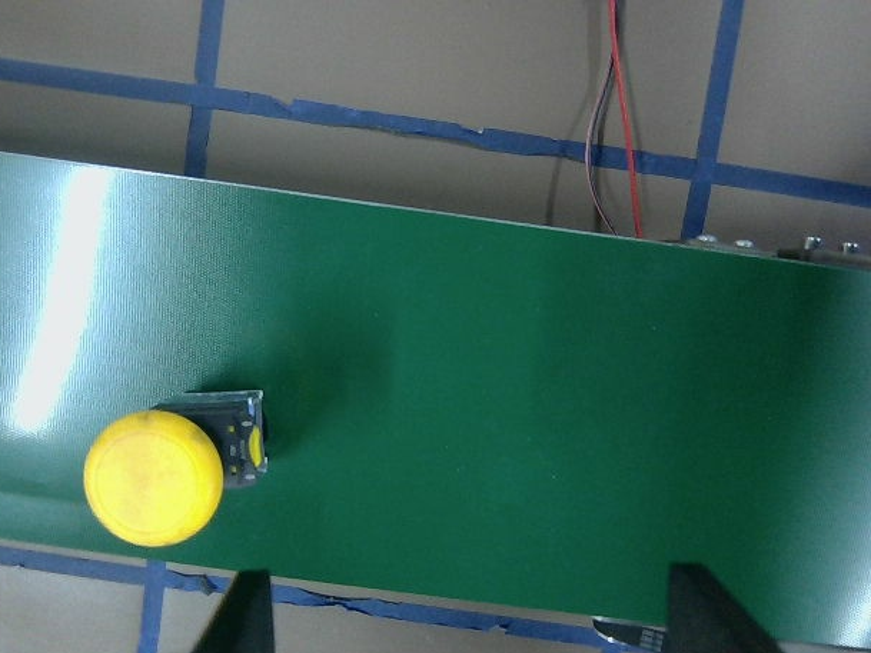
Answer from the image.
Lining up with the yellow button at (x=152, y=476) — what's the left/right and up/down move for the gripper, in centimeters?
9.3 cm to the left / 1.4 cm up
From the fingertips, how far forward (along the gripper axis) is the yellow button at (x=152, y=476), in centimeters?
4.4 cm
